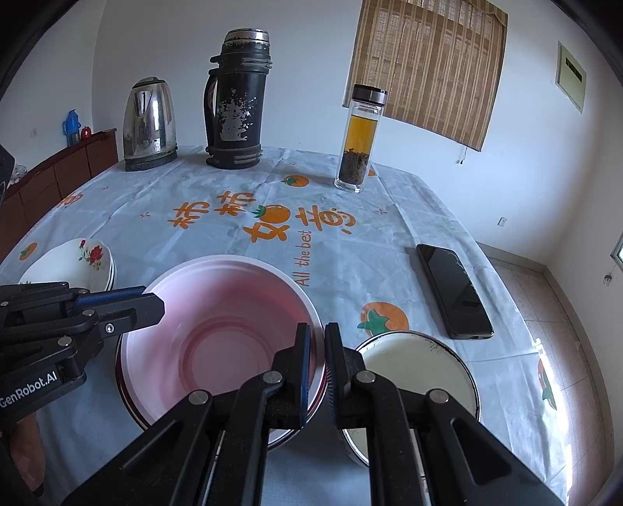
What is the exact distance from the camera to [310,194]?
41.8 cm

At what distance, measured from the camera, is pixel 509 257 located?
2.001m

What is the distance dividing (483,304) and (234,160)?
53.1cm

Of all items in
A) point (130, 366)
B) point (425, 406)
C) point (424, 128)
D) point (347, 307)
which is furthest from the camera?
point (424, 128)

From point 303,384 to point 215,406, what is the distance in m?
0.032

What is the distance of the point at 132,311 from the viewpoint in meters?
0.099

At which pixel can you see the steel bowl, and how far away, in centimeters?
[132,405], 7.9 centimeters

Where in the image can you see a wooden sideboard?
(55, 175)

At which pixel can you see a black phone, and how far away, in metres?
(454, 290), 0.267 metres

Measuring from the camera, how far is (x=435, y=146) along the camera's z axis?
1.500m

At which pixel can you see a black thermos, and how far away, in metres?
(236, 101), 0.379 metres

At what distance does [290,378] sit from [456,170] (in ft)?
6.852

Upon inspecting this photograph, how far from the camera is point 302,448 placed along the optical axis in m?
0.129

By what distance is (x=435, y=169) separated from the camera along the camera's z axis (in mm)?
1618

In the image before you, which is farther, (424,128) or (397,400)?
(424,128)

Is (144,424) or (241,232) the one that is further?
(241,232)

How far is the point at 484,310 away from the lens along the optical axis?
0.247 meters

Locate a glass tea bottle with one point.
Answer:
(360, 140)

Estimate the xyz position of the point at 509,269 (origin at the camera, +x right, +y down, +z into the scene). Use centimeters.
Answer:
(210.4, 2.1, 194.0)

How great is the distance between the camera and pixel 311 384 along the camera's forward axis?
4.27 inches

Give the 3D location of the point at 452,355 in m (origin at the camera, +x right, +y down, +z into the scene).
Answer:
(0.103, 0.065, 0.148)

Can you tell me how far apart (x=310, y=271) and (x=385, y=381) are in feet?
0.640

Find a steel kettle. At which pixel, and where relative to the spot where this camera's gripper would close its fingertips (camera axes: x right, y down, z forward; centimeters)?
[150,125], offset (-40.5, -39.0, 27.8)
